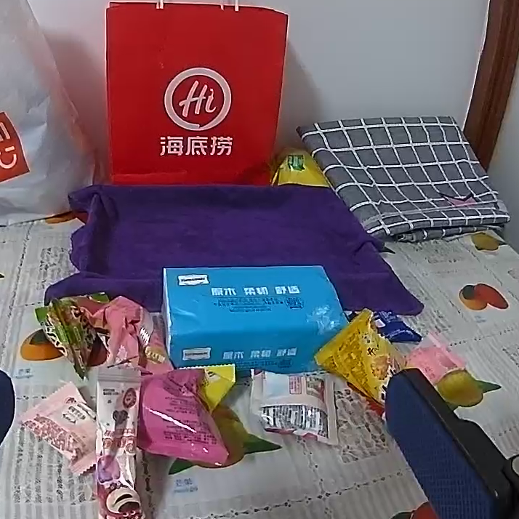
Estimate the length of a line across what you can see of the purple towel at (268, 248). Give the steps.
True size ≈ 35.4 cm
Edges: (72, 245), (378, 250)
Size in the image = √((378 − 72)² + (250 − 245)²) = 306 px
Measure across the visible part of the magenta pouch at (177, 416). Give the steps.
True size ≈ 4.8 cm
Edges: (139, 416), (211, 416)
Size in the image = 211 − 139 = 72 px
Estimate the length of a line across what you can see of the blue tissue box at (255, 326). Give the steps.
True size ≈ 9.3 cm
Edges: (255, 267), (255, 369)
Size in the image = 369 − 267 = 102 px
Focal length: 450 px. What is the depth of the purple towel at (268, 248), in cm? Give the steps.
Distance = focal length × true size / size in the image = 450 × 35.4 / 306 = 52.1 cm
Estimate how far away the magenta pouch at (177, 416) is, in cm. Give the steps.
Distance = focal length × true size / size in the image = 450 × 4.8 / 72 = 30.0 cm
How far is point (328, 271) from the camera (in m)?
0.514
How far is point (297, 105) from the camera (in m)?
0.697
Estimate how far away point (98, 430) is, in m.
0.263
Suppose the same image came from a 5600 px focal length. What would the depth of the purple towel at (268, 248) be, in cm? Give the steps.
Distance = focal length × true size / size in the image = 5600 × 35.4 / 306 = 647.8 cm
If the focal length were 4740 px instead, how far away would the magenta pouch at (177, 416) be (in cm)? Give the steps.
Distance = focal length × true size / size in the image = 4740 × 4.8 / 72 = 316.0 cm
